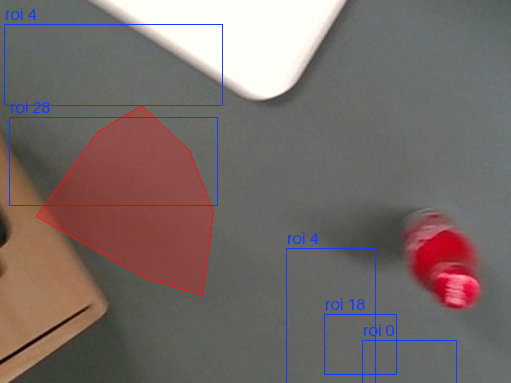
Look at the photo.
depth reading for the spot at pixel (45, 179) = 0.64 m.
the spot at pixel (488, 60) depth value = 0.54 m.
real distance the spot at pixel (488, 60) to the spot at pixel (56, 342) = 0.47 m.
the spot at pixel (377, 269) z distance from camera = 0.59 m.
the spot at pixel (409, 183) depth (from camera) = 0.57 m.
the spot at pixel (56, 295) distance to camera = 0.57 m.
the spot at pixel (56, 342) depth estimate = 0.53 m.
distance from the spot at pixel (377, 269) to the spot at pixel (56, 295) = 0.31 m.
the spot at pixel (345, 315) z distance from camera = 0.60 m.
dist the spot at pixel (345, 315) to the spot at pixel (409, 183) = 0.15 m.
